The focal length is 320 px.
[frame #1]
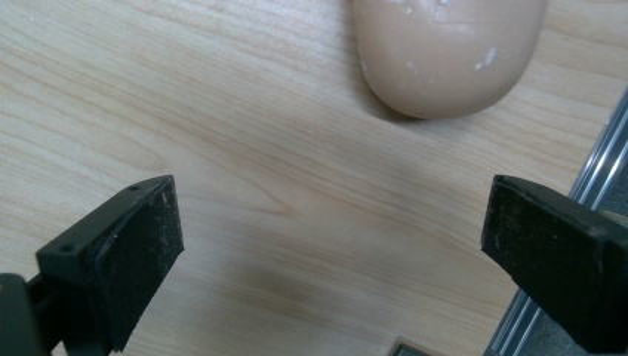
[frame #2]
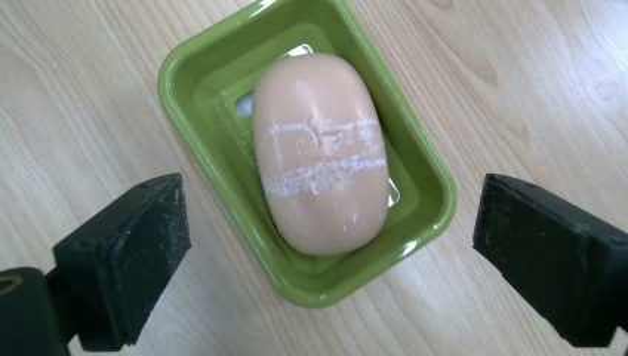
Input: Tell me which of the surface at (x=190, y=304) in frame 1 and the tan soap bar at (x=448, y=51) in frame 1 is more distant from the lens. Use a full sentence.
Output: Between the surface at (x=190, y=304) in frame 1 and the tan soap bar at (x=448, y=51) in frame 1, the more distant from the lens is the surface at (x=190, y=304) in frame 1.
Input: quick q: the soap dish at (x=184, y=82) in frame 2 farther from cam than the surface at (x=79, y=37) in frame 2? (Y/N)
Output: N
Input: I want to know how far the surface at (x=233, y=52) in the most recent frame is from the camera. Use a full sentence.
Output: The distance between the lens and the surface at (x=233, y=52) in the most recent frame is 14.7cm.
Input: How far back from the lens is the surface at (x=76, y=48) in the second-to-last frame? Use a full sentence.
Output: From the lens, the surface at (x=76, y=48) in the second-to-last frame is about 10.8cm away.
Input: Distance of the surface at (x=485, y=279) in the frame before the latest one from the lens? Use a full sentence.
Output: The surface at (x=485, y=279) in the frame before the latest one has a depth from the camera of 12.9cm.
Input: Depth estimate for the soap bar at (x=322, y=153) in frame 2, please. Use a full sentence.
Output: The depth of the soap bar at (x=322, y=153) in frame 2 is 13.2cm.
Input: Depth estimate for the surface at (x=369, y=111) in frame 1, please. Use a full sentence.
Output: The range from the camera to the surface at (x=369, y=111) in frame 1 is 11.5cm.
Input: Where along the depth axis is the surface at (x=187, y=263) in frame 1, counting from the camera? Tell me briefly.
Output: The surface at (x=187, y=263) in frame 1 sits 12.5cm from the camera.
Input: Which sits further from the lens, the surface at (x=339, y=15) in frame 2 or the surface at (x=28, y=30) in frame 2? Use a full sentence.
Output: When the surface at (x=28, y=30) in frame 2 and the surface at (x=339, y=15) in frame 2 are compared by camera distance, the farther is the surface at (x=28, y=30) in frame 2.
